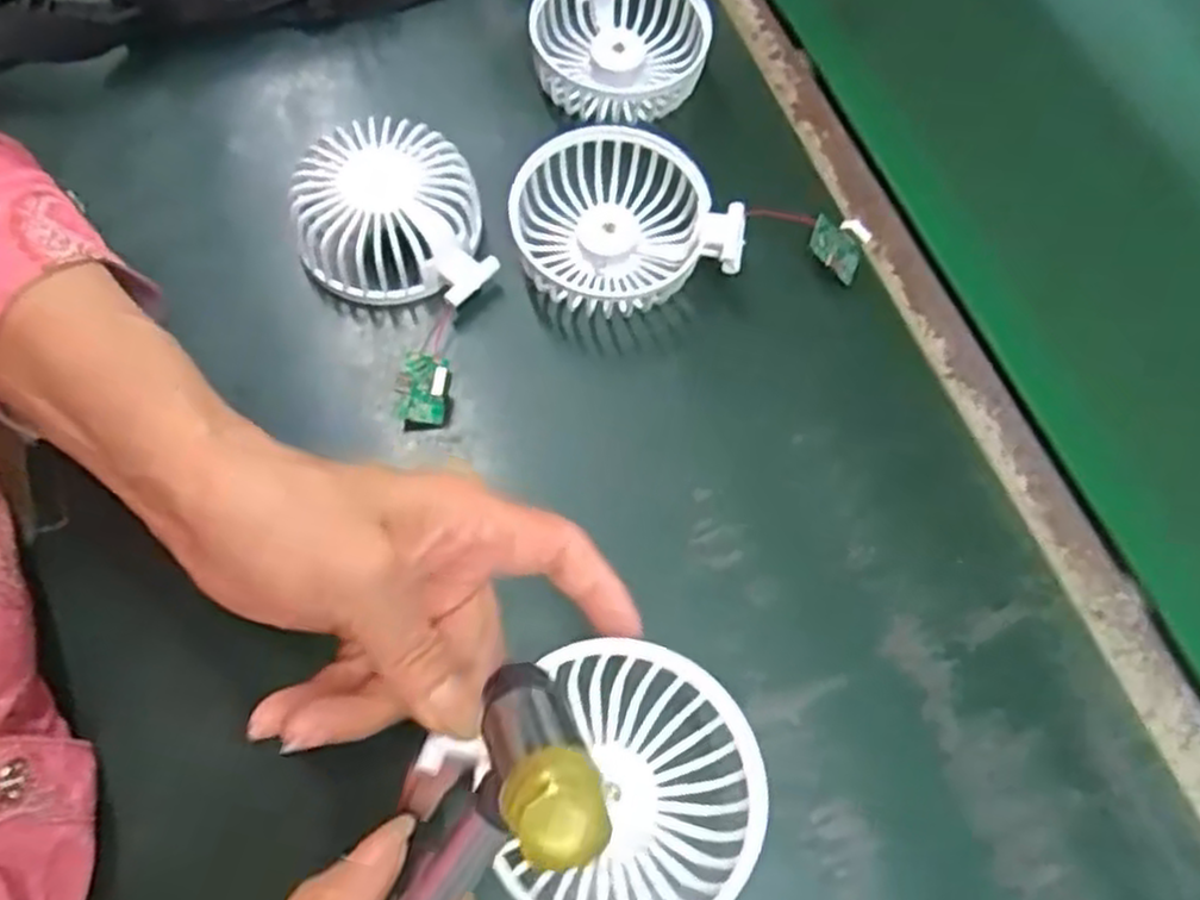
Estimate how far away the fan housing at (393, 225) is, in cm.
41.6
